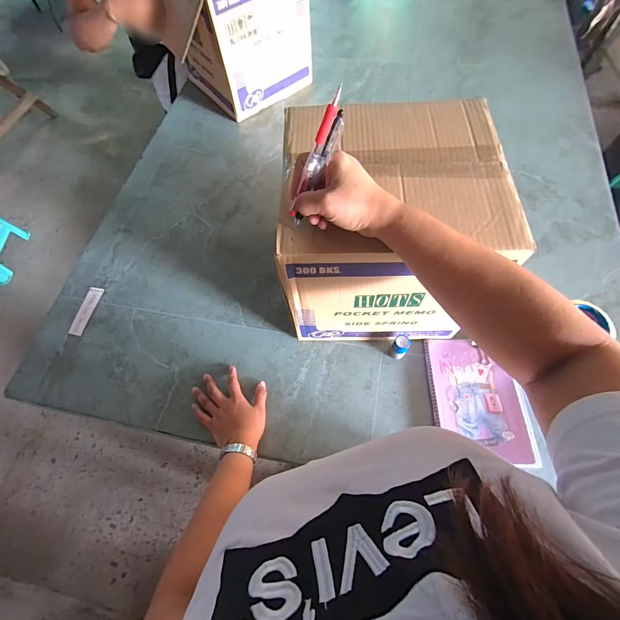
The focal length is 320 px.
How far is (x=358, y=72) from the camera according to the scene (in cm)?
100.0

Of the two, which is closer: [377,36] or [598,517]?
[598,517]

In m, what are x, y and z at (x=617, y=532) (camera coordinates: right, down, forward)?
(0.158, 0.114, 0.164)

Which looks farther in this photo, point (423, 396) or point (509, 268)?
point (423, 396)

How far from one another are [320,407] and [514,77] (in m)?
1.075

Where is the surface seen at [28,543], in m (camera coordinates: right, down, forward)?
(-1.069, 0.885, 1.209)

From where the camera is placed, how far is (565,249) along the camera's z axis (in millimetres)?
699

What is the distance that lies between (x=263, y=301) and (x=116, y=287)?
0.340 metres

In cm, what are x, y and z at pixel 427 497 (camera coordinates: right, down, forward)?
(8.2, 13.1, 22.3)

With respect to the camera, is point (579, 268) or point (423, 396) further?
point (579, 268)

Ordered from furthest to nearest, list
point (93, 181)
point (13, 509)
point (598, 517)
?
point (93, 181)
point (13, 509)
point (598, 517)

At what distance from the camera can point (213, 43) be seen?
2.546 ft

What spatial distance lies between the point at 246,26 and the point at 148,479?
1.547m

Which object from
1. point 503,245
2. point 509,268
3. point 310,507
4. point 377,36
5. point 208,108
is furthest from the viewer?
point 377,36

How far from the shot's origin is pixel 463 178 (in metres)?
0.410

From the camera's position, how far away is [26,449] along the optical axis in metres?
1.360

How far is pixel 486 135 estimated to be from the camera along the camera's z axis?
43.9 cm

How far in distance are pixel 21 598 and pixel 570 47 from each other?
259.4 cm

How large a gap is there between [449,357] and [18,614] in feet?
5.586

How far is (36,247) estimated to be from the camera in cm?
182.3

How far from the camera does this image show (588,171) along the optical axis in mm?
759

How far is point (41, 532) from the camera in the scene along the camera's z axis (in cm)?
122.0

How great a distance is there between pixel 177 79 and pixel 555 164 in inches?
47.03
